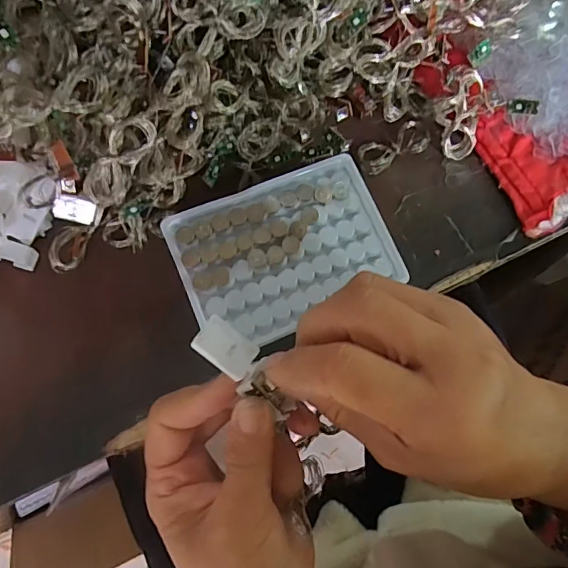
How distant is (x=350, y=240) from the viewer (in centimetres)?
30.4

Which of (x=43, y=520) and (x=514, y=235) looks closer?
(x=514, y=235)

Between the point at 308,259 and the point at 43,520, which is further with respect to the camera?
the point at 43,520

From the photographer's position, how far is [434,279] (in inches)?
12.66

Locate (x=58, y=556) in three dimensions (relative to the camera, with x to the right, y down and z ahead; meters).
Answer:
(-0.336, 0.405, 0.712)

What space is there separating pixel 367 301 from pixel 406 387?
0.113 ft

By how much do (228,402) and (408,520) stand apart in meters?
0.23

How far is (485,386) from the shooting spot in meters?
0.17

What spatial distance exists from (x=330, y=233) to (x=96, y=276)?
0.507ft

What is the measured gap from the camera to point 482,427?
0.17 m

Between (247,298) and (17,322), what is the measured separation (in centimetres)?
15.1

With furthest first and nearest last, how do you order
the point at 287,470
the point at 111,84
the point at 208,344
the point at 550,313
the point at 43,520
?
the point at 550,313, the point at 43,520, the point at 111,84, the point at 287,470, the point at 208,344

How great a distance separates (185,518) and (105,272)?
0.542 ft

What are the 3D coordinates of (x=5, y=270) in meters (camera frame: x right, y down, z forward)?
(-0.181, -0.009, 0.311)

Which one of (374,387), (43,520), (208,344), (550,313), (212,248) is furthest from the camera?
(550,313)

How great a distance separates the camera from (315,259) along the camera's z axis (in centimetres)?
29.9

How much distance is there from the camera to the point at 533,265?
0.78 meters

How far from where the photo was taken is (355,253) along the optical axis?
0.30 meters

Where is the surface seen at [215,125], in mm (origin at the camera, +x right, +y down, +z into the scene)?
(-38, -90, 270)

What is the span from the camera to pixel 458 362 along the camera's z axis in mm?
172

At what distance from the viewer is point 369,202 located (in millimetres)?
308

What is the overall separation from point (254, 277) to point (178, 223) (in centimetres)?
5.8

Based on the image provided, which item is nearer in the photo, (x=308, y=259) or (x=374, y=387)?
(x=374, y=387)
